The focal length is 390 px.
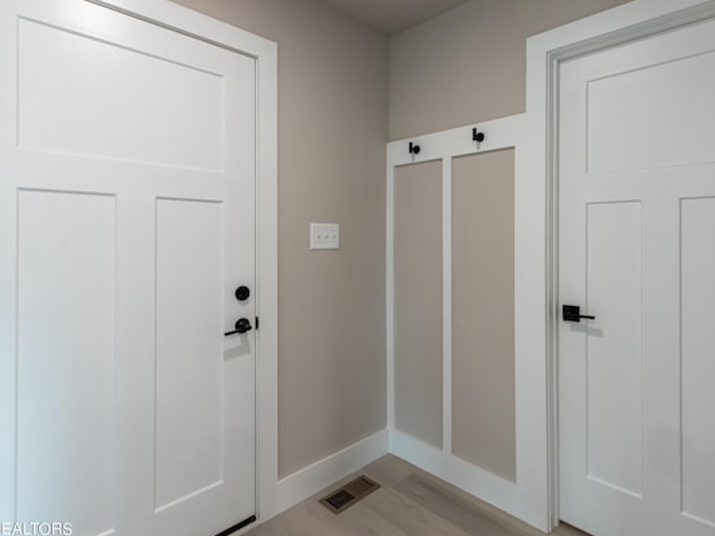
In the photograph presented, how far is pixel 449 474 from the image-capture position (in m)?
2.12

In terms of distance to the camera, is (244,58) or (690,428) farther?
(244,58)

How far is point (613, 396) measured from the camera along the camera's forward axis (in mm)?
1612

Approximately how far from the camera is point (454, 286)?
6.94 feet

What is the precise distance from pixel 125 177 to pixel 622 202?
195 cm

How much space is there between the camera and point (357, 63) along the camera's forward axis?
2.23 metres

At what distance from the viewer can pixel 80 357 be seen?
144 centimetres

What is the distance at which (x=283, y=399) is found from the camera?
77.0 inches

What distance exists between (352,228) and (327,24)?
3.51 feet

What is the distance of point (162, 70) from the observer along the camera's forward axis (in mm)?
1572

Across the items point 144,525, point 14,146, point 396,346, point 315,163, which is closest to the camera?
point 14,146

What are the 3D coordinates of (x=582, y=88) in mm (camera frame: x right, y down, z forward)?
(987, -787, 1666)

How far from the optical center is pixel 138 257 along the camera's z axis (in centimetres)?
154

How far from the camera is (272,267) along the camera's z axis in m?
1.88

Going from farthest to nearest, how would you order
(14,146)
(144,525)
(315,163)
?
(315,163) → (144,525) → (14,146)

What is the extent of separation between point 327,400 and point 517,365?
39.5 inches

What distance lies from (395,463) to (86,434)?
5.15ft

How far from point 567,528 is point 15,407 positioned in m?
2.20

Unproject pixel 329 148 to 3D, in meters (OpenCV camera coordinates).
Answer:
(-0.14, -0.63, 2.11)

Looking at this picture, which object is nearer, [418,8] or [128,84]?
[128,84]

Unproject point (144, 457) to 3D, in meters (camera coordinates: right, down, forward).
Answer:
(-0.81, 0.72, 1.56)

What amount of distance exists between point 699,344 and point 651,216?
0.51m

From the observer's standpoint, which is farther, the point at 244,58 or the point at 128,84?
the point at 244,58
